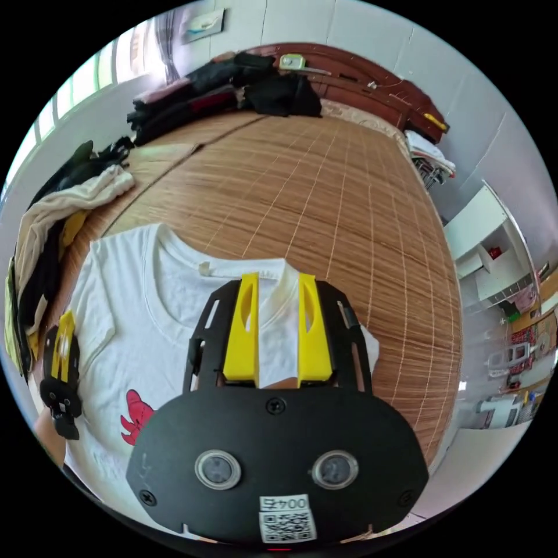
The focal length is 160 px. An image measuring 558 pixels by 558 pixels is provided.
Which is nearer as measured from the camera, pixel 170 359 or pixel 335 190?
pixel 170 359

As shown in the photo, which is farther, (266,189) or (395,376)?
(266,189)

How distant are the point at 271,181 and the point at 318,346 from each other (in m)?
0.299

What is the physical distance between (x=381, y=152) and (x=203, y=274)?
29.96 inches

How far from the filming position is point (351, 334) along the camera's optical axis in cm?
7.4

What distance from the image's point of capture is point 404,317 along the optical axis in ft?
0.611

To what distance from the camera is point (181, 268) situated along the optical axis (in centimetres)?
18.8

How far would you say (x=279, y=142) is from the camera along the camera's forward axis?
359 mm

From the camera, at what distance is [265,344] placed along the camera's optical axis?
16.4 cm

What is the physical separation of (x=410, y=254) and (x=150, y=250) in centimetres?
42.2

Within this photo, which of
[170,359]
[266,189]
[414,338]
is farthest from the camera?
[266,189]

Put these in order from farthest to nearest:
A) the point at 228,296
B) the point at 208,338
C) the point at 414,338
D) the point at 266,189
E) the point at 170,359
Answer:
the point at 266,189
the point at 414,338
the point at 170,359
the point at 228,296
the point at 208,338

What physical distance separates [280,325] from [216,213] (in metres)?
0.193

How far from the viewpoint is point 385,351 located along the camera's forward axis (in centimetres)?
16.7

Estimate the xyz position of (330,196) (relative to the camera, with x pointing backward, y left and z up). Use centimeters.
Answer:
(-26.7, -9.3, 16.2)

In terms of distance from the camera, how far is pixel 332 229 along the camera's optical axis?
23.3 cm

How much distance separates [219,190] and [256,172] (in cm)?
8.8

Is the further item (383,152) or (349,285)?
(383,152)

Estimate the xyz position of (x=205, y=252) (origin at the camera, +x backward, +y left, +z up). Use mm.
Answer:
(-200, 100, 41)

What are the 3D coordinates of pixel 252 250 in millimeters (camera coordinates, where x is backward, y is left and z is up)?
(-207, 36, 43)

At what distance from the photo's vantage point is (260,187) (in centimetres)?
26.0

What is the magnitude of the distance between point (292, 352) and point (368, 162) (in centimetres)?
54.8

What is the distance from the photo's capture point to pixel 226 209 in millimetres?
233
